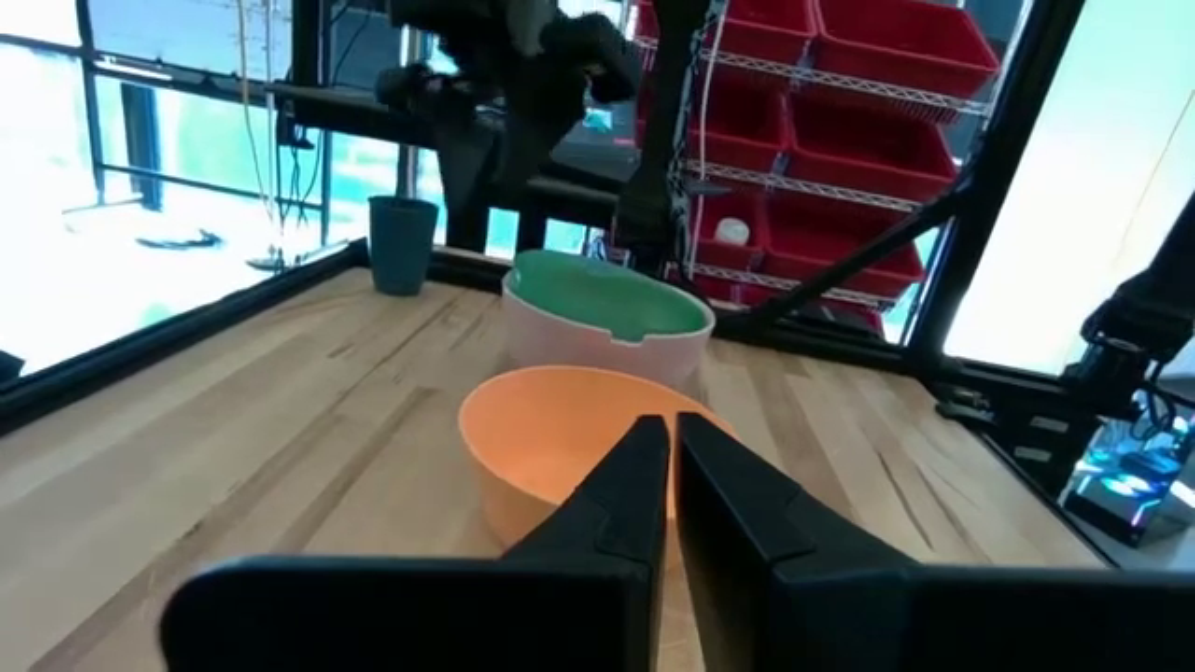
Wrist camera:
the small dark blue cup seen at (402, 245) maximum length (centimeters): 11.1
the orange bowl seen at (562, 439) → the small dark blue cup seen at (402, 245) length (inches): 14.6
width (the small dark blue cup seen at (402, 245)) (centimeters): 7.0
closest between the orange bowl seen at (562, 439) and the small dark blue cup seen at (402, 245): orange bowl
